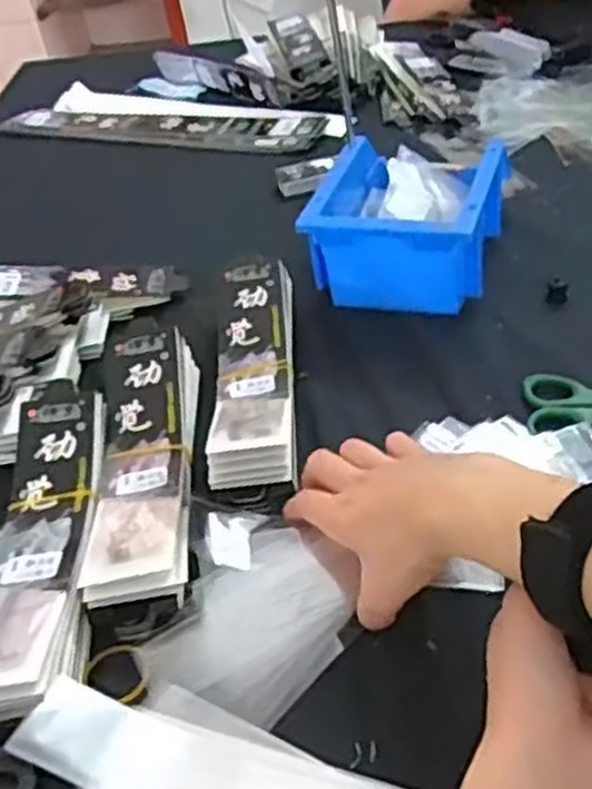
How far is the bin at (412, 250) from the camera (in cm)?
65.7
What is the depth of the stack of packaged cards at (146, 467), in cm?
51.3
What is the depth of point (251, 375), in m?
0.553
